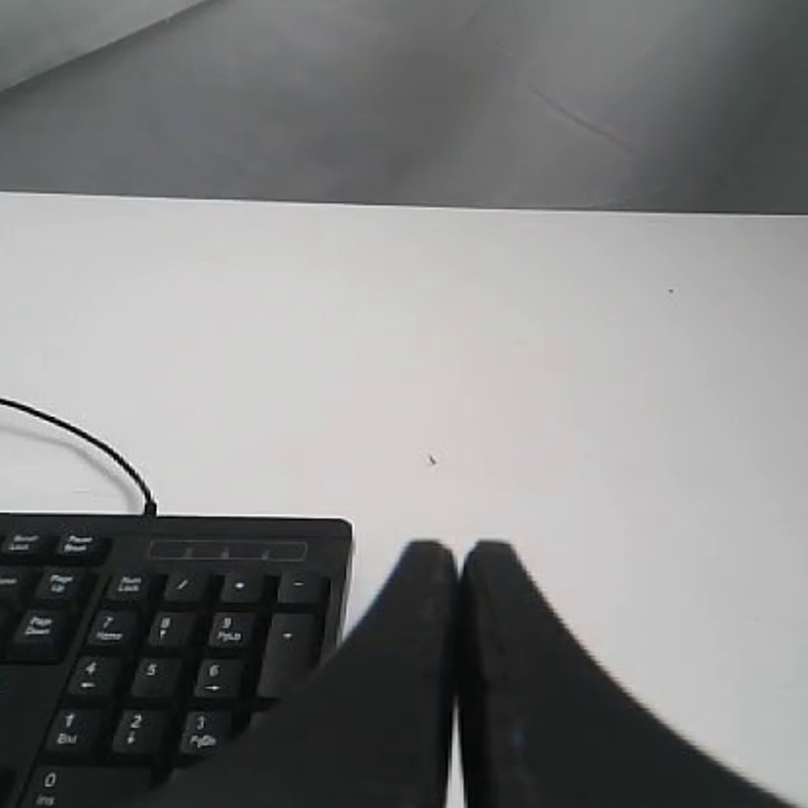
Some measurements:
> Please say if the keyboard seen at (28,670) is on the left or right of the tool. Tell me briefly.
Left, I think.
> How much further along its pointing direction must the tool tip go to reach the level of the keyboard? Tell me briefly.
169 mm more.
